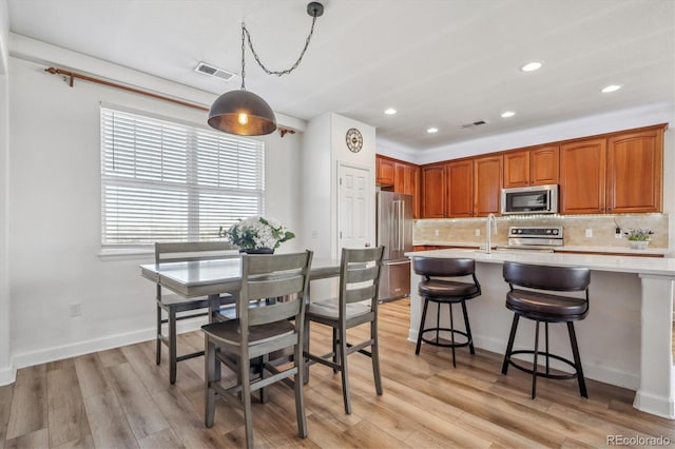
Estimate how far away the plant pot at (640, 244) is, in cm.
403.9
